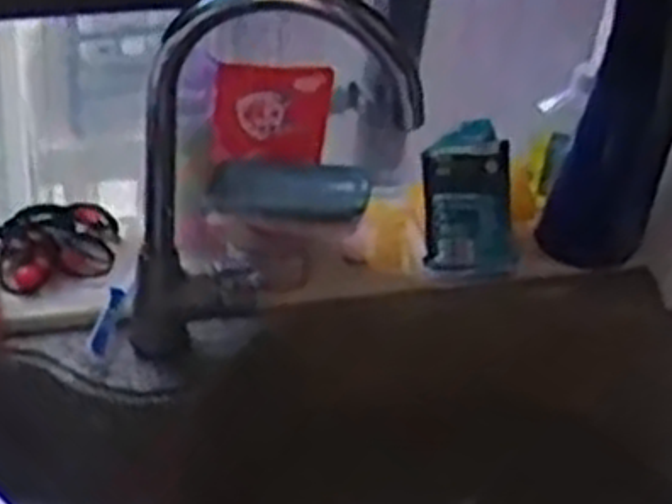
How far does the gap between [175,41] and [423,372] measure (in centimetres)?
41.1

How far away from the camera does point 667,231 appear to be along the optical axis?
114.6 cm

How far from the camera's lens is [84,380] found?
0.989 metres

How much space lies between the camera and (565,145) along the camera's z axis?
45.97 inches

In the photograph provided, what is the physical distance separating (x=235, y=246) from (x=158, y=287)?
9.9cm

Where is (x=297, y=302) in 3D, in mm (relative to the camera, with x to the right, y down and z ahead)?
(-35, 45, 1069)

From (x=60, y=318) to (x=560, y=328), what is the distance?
1.465 ft

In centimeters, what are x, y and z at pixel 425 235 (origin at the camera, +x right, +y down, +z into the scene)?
(7.9, -1.6, 112.3)

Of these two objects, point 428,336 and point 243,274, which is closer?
point 243,274

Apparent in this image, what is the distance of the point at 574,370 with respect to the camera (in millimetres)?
1132

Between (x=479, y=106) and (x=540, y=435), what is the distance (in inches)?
13.17

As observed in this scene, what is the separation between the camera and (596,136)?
1.147 metres

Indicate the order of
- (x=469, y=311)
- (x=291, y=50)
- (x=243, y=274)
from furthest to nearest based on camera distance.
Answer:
(x=291, y=50)
(x=469, y=311)
(x=243, y=274)

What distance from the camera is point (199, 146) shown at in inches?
41.97

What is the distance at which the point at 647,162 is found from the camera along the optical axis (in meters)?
1.136

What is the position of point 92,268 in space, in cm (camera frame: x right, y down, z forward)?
(-22.1, 1.5, 107.5)

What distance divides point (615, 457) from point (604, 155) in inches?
10.97

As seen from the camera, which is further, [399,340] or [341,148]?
[341,148]

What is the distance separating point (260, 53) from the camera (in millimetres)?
1293

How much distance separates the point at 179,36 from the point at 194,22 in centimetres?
2.4

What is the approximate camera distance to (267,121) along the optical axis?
3.547 ft

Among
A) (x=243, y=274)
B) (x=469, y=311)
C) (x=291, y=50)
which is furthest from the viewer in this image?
(x=291, y=50)

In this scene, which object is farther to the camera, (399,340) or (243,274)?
(399,340)
